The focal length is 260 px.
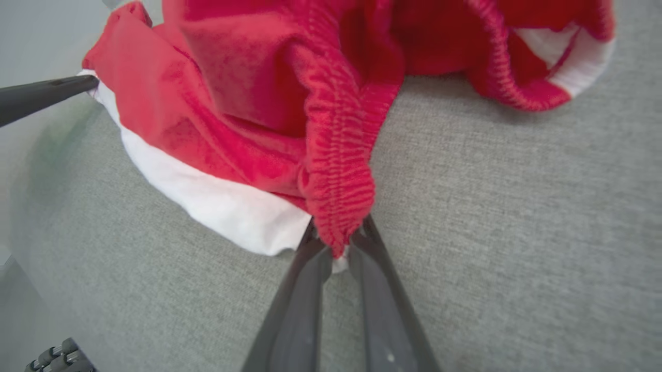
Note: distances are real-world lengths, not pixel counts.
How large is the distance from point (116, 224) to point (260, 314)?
0.12m

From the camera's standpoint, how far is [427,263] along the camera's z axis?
8.9 centimetres

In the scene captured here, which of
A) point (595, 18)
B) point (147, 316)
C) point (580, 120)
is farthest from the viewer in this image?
point (147, 316)

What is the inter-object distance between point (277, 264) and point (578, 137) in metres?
0.12

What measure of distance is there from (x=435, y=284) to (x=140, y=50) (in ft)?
0.60

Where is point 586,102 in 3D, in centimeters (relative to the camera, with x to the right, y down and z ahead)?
(9.7, -3.1, 9.2)

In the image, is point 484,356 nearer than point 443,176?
Yes

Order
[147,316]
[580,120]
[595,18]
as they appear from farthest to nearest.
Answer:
[147,316]
[580,120]
[595,18]

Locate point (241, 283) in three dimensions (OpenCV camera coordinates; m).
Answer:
(-0.039, 0.043, 0.110)

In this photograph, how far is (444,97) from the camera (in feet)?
0.36

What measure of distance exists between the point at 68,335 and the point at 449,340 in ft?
0.68

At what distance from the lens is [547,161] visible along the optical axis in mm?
88

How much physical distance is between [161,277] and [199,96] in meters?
0.09

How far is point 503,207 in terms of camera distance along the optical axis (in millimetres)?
88

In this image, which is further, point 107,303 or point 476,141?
point 107,303

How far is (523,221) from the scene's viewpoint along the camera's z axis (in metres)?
0.08

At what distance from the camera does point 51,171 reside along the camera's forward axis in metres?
0.21

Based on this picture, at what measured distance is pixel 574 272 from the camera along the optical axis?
0.07 metres

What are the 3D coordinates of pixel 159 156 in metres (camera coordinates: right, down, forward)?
(-0.084, -0.014, 0.124)

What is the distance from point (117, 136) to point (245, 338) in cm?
18.2

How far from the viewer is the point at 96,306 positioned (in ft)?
0.45

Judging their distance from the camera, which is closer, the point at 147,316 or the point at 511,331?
the point at 511,331

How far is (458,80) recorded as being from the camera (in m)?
0.11
